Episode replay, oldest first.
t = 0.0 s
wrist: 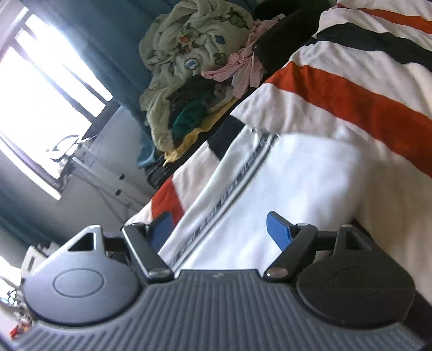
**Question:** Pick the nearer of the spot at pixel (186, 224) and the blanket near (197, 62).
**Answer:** The spot at pixel (186, 224).

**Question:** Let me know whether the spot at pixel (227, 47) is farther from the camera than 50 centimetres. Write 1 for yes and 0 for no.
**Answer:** 1

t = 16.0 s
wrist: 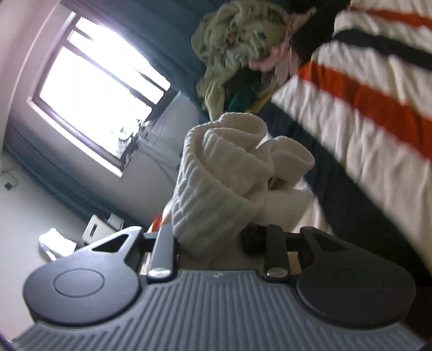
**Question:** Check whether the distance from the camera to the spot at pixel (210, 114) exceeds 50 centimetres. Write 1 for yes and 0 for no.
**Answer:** 1

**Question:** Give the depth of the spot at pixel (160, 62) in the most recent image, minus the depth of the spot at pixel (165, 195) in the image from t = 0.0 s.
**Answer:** 92.9 centimetres.

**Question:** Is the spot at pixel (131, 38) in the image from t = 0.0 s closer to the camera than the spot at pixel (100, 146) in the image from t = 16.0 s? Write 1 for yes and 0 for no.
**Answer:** 1

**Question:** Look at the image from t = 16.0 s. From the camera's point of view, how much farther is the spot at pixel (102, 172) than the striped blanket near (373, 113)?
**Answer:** 152.9 centimetres.

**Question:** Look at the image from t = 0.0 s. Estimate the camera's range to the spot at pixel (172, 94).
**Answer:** 105.3 centimetres.

